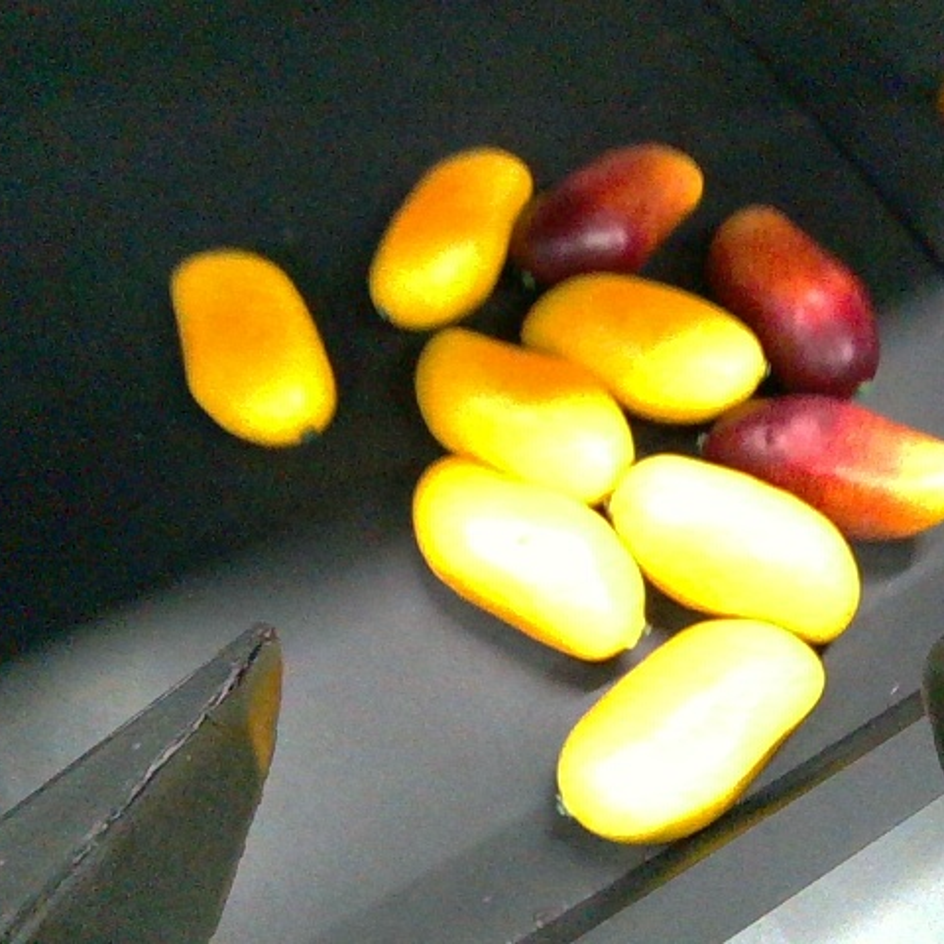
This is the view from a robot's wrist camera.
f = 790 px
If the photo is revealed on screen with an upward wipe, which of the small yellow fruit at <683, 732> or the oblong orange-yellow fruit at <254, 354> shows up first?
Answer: the small yellow fruit
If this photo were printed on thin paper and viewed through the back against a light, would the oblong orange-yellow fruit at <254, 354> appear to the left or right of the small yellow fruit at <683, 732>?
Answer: right
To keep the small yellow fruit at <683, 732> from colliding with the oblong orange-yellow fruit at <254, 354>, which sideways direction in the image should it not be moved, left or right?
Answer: left
